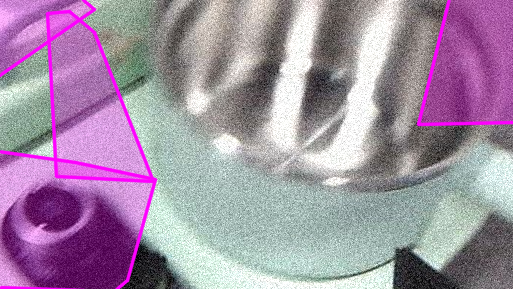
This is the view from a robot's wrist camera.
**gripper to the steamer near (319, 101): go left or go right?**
Right, that's it.

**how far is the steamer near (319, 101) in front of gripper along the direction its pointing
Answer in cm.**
Roughly 23.9 centimetres ahead of the tips.

